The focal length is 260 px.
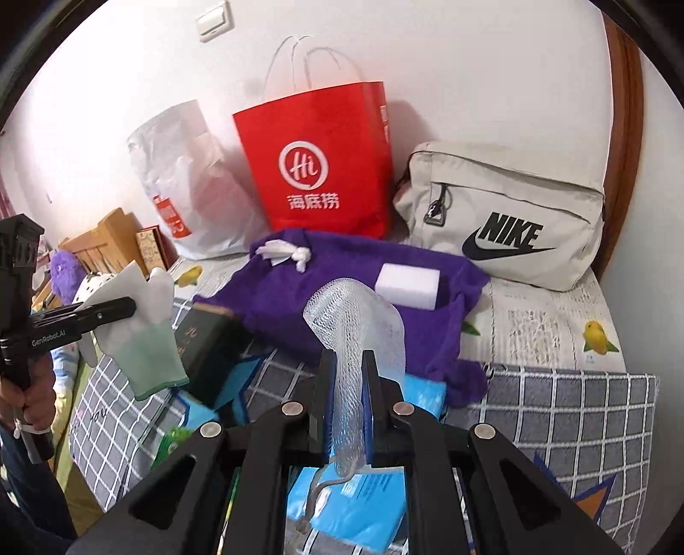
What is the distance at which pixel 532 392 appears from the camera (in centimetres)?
21.7

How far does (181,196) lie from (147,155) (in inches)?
4.33

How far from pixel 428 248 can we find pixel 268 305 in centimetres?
25.5

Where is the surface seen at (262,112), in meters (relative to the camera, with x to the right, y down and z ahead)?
(-0.133, -0.276, 0.325)

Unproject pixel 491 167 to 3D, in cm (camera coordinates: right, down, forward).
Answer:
(20.2, -17.2, 30.0)

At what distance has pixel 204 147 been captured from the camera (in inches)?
14.39

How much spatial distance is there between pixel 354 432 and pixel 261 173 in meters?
0.437

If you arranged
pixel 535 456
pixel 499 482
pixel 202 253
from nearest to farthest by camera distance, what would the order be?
pixel 499 482
pixel 535 456
pixel 202 253

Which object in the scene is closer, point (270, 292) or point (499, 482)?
point (499, 482)

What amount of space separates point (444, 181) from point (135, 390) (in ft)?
1.457

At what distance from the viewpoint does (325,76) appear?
359 mm

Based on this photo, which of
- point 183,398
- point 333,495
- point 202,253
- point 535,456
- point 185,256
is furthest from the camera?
point 185,256

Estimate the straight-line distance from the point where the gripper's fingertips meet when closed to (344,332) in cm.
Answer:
1.6

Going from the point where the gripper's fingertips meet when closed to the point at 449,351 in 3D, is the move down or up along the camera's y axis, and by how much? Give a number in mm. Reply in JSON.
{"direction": "down", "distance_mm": 27}

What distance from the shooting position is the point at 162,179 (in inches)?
14.03

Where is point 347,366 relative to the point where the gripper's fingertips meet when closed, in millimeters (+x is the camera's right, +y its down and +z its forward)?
(-1, 0, -7)

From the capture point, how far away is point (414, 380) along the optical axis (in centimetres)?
21.4

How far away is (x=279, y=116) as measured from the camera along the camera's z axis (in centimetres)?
32.4

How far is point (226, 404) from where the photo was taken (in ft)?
0.912

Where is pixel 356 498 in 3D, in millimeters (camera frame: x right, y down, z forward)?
(7, 151, 148)

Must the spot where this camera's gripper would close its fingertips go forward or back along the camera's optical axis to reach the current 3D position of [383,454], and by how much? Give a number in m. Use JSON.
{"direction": "back", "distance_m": 0.067}

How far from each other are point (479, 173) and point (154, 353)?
0.433m

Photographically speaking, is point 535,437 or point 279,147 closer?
point 535,437

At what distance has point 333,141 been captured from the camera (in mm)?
334

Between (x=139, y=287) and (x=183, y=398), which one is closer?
(x=139, y=287)

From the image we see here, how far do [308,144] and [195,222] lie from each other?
0.249m

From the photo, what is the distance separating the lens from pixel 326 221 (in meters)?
0.442
